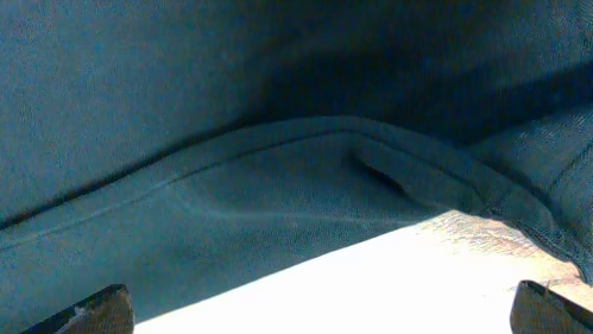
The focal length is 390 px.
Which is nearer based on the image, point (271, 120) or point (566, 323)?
point (566, 323)

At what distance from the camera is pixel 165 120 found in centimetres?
16.9

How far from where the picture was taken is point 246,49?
0.520 ft

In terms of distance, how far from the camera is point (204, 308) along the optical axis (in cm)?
17.6

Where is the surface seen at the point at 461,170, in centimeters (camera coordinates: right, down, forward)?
(6.3, 0.1, 14.4)

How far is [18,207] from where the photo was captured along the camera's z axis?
18.8cm

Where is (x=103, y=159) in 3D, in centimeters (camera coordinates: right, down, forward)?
(-8.6, -0.3, 17.7)

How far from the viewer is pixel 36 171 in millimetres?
184

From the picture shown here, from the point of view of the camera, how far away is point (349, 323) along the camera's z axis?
0.16 meters

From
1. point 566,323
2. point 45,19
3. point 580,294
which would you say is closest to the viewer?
point 566,323

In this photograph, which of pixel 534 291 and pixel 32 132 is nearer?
pixel 534 291

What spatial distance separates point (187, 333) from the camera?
18.0 cm

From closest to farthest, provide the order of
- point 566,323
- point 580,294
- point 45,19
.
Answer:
1. point 566,323
2. point 580,294
3. point 45,19

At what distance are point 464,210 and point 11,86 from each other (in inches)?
8.03

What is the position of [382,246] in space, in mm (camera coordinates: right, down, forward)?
(36, 33, 158)

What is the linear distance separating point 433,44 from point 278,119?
2.64 inches

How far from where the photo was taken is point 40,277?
0.19 m

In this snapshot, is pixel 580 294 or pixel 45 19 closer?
pixel 580 294

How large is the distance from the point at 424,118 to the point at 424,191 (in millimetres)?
29

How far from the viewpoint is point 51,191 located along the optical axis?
184 millimetres

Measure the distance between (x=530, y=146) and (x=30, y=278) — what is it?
9.13 inches

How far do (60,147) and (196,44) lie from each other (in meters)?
0.08

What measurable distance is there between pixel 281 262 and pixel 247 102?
6.9 cm
